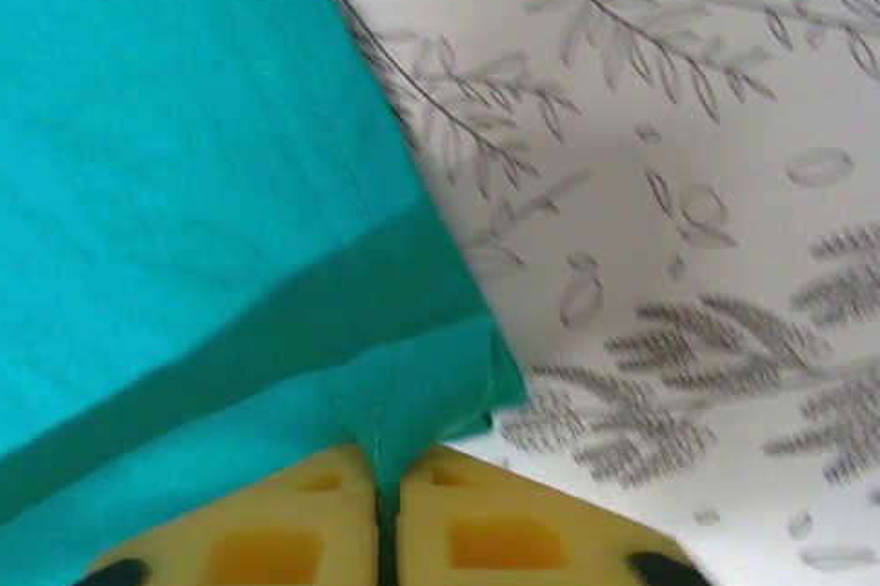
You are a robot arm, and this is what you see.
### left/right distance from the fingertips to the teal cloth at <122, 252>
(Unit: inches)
2.1 inches left, roughly.

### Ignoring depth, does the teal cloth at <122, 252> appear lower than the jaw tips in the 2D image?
No.

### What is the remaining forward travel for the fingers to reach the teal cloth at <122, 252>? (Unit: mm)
The teal cloth at <122, 252> is 61 millimeters ahead.

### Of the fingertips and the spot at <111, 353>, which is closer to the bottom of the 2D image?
The fingertips are closer to the bottom edge than the spot at <111, 353>.

